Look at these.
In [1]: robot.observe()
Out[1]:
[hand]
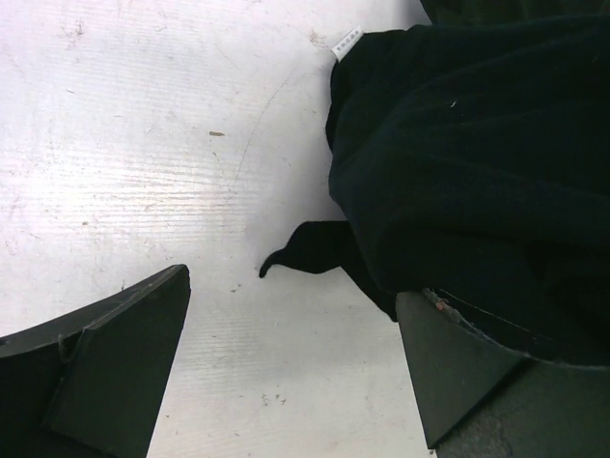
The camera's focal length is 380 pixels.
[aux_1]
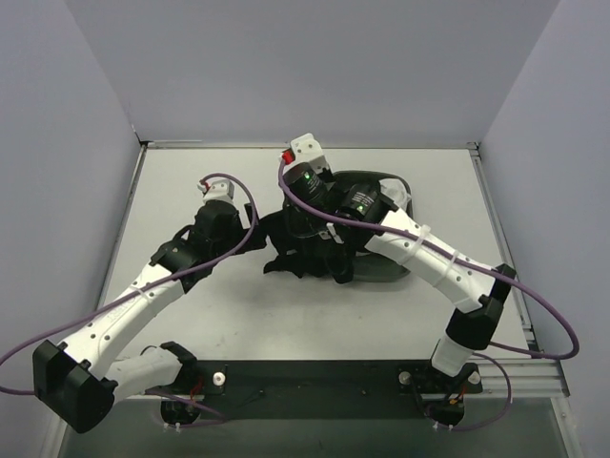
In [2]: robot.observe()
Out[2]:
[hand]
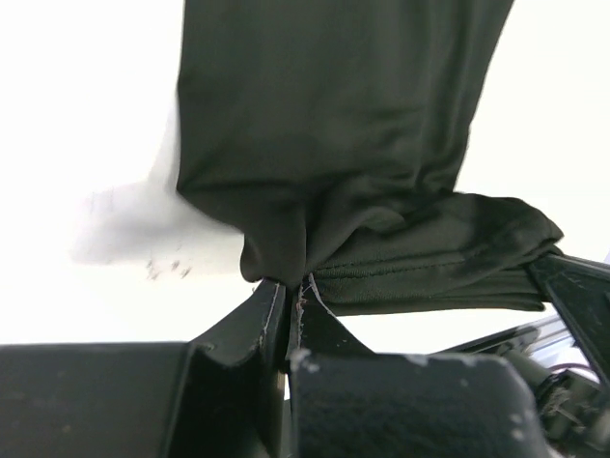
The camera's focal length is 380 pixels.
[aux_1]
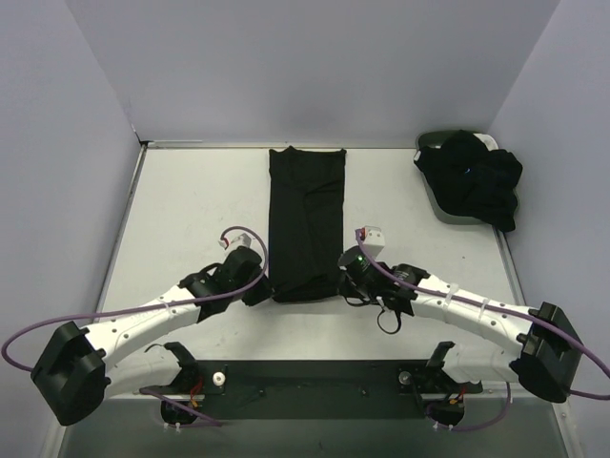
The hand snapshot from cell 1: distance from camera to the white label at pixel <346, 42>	35.4 centimetres
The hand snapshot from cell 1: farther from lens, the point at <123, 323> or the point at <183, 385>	the point at <183, 385>
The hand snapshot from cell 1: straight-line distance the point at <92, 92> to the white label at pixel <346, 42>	22.3 centimetres
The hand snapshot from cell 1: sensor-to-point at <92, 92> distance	28.9 centimetres
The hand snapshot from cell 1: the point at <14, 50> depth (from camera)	27.3 centimetres
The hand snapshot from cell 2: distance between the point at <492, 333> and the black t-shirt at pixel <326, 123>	37.0 centimetres
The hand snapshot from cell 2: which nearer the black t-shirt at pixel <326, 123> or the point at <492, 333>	the black t-shirt at pixel <326, 123>
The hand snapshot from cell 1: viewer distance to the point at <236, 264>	32.0 centimetres
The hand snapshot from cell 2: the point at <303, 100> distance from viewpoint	19.6 centimetres
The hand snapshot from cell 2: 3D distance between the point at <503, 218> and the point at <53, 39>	22.1 centimetres
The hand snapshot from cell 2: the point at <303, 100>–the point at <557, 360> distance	67.6 centimetres
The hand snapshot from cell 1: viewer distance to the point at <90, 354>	8.2 centimetres
